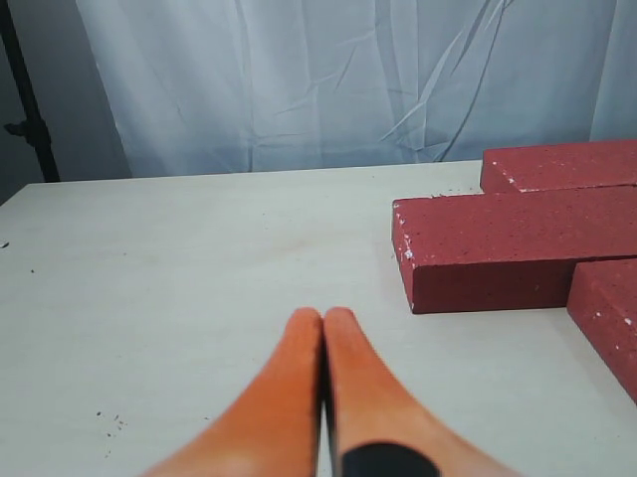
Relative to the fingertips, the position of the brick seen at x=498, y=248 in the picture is higher.
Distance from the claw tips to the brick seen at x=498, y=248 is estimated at 32.0 centimeters.
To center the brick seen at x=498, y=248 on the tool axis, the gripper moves 14.7 centimeters to the right and 9.5 centimeters down.
